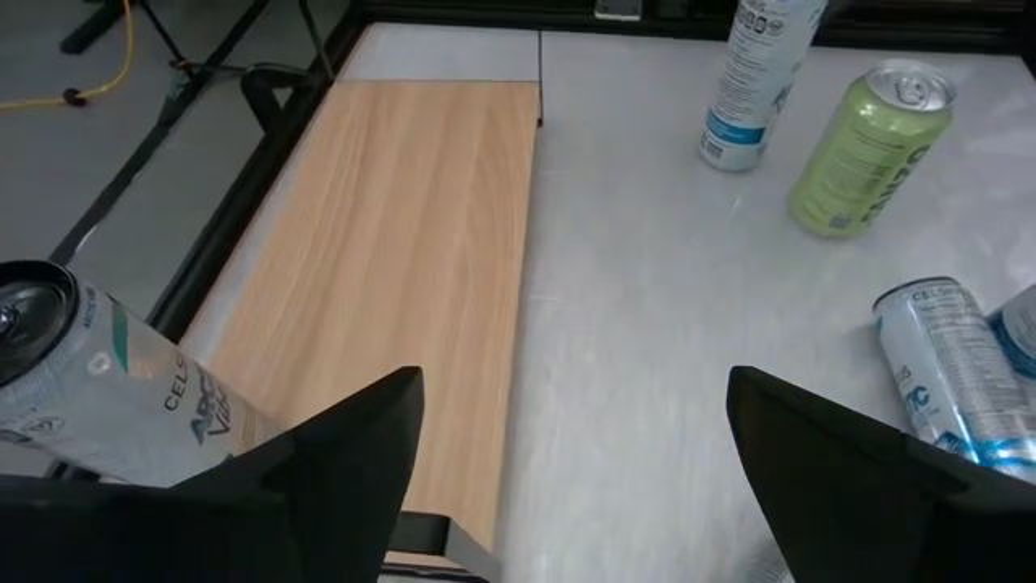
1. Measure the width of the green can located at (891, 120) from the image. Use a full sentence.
To grasp the green can located at (891, 120), the gripper must open about 6.6 cm.
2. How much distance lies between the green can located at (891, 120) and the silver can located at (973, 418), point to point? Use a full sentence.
A string stretched from the green can located at (891, 120) to the silver can located at (973, 418) would measure 18.7 cm.
